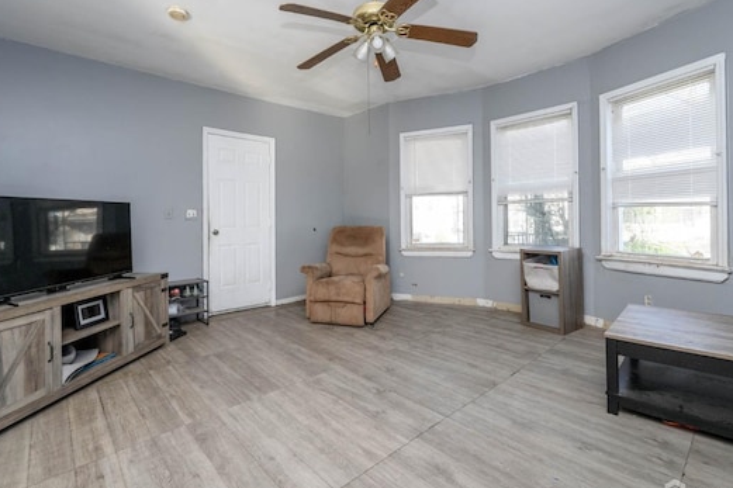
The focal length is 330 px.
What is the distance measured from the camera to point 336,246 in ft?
13.7

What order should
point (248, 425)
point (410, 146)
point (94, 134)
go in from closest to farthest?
point (248, 425) < point (94, 134) < point (410, 146)

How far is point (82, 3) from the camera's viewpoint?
219 centimetres

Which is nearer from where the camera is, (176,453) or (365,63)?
(176,453)

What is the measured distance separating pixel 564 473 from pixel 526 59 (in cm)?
339

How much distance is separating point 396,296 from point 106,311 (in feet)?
10.3

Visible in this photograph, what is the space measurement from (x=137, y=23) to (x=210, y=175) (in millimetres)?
1614

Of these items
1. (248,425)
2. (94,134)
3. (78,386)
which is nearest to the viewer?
(248,425)

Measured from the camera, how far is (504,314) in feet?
12.6

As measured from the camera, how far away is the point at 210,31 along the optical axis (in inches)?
101

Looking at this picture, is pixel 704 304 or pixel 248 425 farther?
pixel 704 304

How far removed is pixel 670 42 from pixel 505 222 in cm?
207

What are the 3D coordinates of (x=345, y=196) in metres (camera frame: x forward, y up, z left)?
(5.08, 0.76, 0.34)

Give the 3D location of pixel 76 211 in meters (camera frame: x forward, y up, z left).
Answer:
(2.46, 0.25, 2.19)

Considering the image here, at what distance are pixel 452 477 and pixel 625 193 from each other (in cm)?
293

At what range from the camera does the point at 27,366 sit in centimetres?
194

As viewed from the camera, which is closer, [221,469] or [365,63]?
[221,469]

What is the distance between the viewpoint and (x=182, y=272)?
3.64 meters

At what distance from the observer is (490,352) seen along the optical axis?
2826 mm

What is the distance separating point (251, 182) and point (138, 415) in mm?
2787

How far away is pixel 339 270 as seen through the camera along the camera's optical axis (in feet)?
13.5

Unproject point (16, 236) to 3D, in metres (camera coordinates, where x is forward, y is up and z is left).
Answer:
(2.10, 0.05, 2.25)

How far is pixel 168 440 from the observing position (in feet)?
5.75
